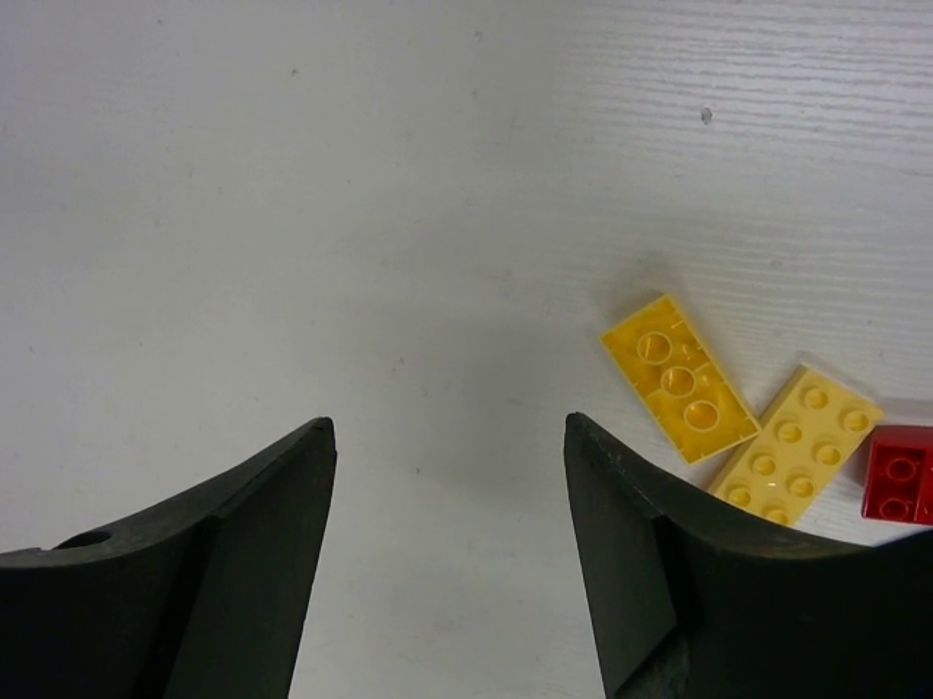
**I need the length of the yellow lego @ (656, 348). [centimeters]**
6.3 centimeters

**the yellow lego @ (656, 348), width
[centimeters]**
2.9 centimeters

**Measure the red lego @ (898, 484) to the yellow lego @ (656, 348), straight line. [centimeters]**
9.7 centimeters

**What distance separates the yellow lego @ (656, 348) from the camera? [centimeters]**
21.7 centimeters

